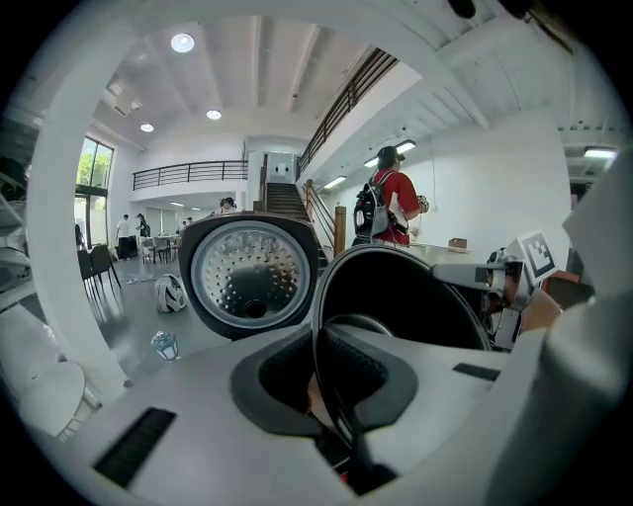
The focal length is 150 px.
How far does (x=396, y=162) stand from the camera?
1.083m

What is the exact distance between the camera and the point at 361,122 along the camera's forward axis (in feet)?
5.356

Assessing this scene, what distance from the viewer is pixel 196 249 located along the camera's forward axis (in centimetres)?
21.8

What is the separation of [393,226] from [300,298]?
0.974 meters

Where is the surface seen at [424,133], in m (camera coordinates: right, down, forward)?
(1.777, -1.936, 1.734)

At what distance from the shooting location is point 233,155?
14.808 feet

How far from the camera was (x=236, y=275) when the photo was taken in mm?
264

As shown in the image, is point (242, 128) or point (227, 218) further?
point (242, 128)

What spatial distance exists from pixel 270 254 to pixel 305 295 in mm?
117

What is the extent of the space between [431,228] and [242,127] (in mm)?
6635

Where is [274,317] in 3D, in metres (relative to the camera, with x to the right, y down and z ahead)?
(-0.093, 0.147, 0.311)

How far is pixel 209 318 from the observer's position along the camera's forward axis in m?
0.251

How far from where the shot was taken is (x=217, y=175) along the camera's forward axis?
4.414m

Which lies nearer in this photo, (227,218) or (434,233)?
(227,218)

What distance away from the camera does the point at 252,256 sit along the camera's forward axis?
264 mm

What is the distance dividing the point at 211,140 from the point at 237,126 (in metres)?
1.121

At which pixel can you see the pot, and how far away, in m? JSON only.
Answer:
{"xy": [406, 295], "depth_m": 0.174}

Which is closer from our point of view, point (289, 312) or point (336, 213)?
point (289, 312)
